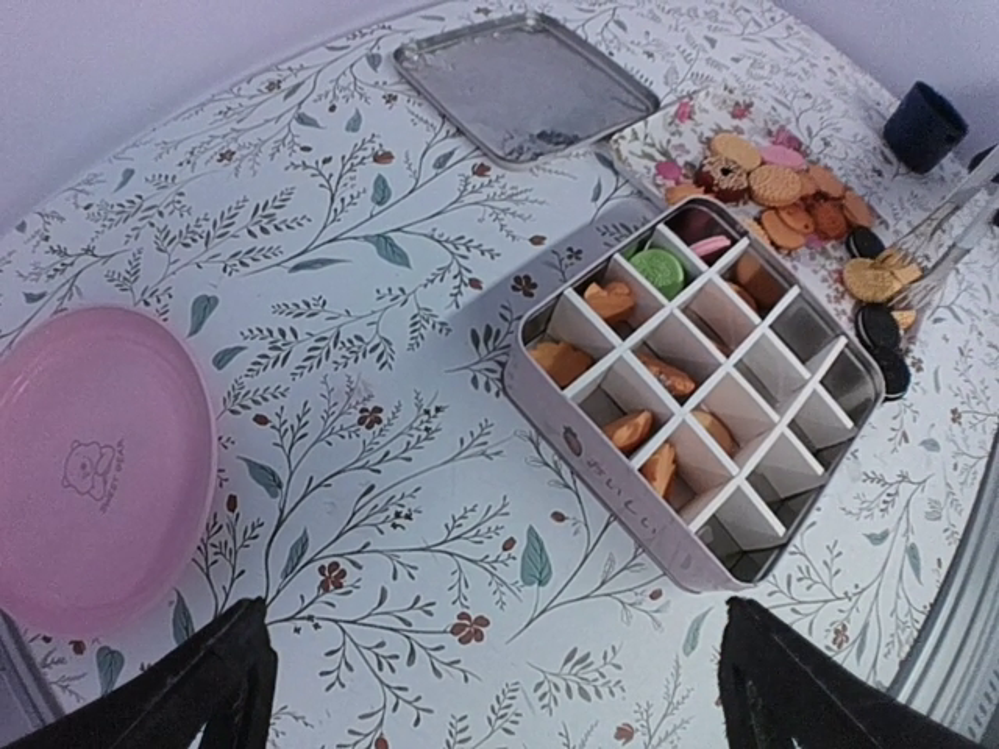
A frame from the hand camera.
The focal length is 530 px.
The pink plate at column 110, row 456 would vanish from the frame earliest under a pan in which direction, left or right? right
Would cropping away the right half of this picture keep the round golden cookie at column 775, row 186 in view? no
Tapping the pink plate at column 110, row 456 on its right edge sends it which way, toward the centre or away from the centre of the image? away from the centre
